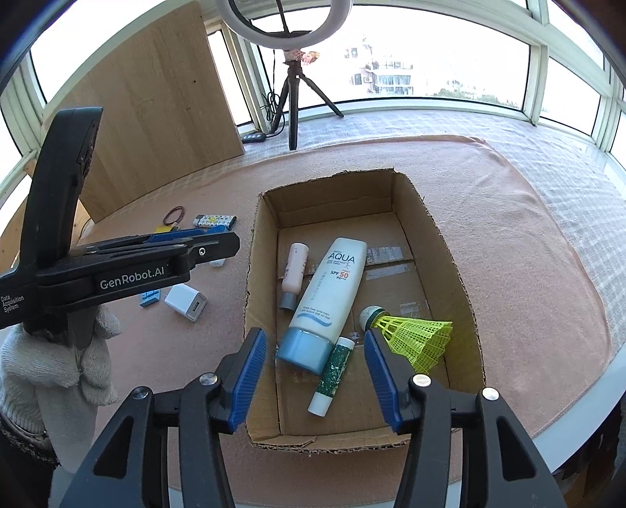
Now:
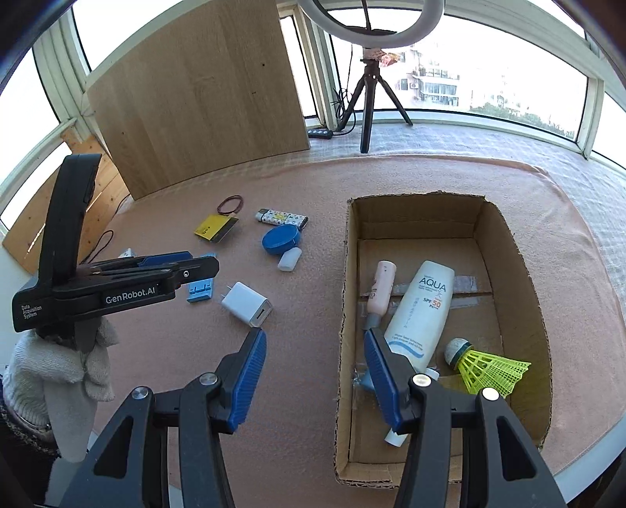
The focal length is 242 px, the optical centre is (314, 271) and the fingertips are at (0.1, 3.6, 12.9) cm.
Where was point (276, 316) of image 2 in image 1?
[210, 307]
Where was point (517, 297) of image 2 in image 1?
[433, 259]
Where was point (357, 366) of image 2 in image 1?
[278, 342]
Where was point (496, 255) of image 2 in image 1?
[412, 223]
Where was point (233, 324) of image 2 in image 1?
[177, 319]
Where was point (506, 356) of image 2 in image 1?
[424, 319]
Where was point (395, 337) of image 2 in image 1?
[303, 310]
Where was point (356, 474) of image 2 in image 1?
[275, 441]
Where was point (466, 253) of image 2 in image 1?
[385, 225]
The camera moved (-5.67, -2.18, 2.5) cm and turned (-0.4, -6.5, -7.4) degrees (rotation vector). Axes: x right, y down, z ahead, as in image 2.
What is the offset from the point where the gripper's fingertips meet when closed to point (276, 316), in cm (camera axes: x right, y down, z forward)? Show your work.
Same point in image 1: (210, 307)
Lens distortion: too large to triangulate
Depth by eye ≈ 25.7 cm
Right of the camera = (x − centre x) × depth ÷ focal length = (276 − 314) × 25.7 ÷ 242 = -4.0 cm
Down from the camera = (y − centre y) × depth ÷ focal length = (316 − 271) × 25.7 ÷ 242 = 4.8 cm
From the fingertips = (right, down, depth) − fingertips = (-4.0, 4.8, 25.7) − (0.1, 3.6, 12.9) = (-4.1, 1.2, 12.8) cm
Between the fingers? no
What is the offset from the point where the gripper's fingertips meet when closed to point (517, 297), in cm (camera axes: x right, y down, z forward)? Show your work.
Same point in image 1: (433, 259)
Lens distortion: too large to triangulate
Depth by eye ≈ 16.5 cm
Right of the camera ≈ 19.0 cm
Down from the camera ≈ 2.4 cm
From the fingertips = (right, down, depth) − fingertips = (19.0, 2.4, 16.5) − (0.1, 3.6, 12.9) = (18.9, -1.2, 3.6) cm
Between the fingers? no
